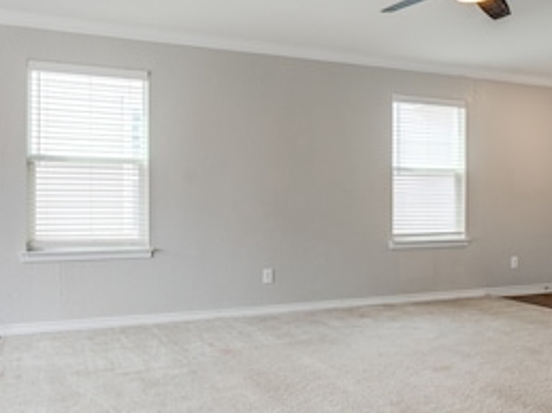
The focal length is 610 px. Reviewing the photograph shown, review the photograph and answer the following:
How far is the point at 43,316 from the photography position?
5.09 meters

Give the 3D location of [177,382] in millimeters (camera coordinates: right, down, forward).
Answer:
(-543, 1012, 3625)

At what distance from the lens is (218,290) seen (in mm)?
5544

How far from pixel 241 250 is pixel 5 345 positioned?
1981mm

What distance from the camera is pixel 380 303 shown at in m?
6.05

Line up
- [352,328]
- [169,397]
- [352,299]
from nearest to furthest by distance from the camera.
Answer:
[169,397] < [352,328] < [352,299]

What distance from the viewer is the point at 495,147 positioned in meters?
6.55

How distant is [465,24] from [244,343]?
300 centimetres

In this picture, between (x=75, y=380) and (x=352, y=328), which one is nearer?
(x=75, y=380)

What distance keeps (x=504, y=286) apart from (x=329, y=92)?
9.62 ft

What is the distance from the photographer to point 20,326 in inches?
198

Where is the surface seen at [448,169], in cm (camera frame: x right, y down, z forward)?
(187, -40, 641)

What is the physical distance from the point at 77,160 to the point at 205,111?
1.13 m

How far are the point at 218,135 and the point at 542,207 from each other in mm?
3833

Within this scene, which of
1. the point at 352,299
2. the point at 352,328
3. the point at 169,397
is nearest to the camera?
the point at 169,397

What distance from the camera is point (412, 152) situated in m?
6.26

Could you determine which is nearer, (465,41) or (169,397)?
(169,397)

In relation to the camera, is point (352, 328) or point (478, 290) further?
point (478, 290)

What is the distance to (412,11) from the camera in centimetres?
446

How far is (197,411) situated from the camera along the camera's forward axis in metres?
3.10

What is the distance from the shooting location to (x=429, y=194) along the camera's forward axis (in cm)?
633

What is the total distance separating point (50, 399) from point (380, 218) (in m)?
3.62

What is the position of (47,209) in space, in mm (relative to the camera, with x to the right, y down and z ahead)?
(-1790, 24, 5156)
